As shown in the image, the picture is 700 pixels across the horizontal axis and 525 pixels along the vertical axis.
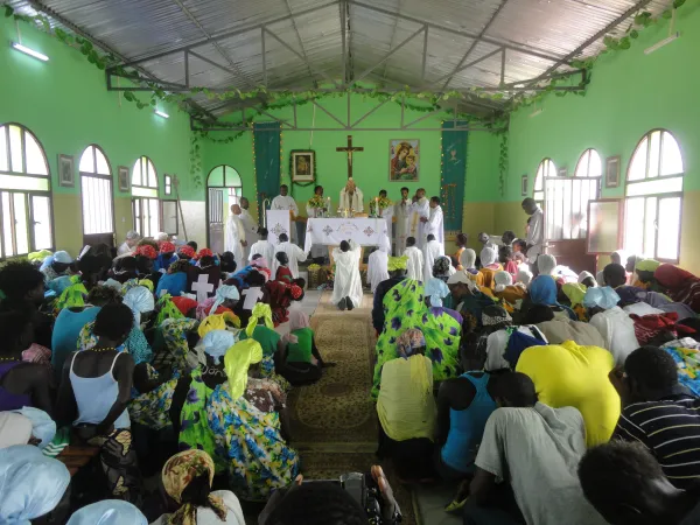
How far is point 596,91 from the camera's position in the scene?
8594mm

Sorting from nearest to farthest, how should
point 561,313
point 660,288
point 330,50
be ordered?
point 561,313, point 660,288, point 330,50

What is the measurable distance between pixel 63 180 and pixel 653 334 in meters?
7.76

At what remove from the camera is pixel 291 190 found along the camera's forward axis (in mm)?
14336

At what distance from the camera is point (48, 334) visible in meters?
3.52

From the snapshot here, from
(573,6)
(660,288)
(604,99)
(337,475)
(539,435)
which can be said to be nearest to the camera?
(539,435)

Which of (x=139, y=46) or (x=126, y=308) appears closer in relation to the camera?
(x=126, y=308)

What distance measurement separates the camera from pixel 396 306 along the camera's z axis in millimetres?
3980

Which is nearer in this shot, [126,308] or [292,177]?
[126,308]

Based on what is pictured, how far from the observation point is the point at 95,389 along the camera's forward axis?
258cm

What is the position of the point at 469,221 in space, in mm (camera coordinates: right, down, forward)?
(3390, -1174, 14375)

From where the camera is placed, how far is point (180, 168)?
12.7m

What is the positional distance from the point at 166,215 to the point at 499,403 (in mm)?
10635

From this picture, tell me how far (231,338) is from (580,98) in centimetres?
873

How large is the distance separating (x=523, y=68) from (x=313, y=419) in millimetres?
8730

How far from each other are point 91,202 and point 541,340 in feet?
26.4

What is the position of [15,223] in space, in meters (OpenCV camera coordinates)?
(-4.39, -0.51, 6.65)

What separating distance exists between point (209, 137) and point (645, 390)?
13.7 metres

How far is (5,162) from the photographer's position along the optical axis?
633 centimetres

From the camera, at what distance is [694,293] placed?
4.47 metres

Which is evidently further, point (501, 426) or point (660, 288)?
point (660, 288)

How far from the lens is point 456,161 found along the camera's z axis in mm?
14188

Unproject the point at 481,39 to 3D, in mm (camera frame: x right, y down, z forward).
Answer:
(2273, -3869, 8781)
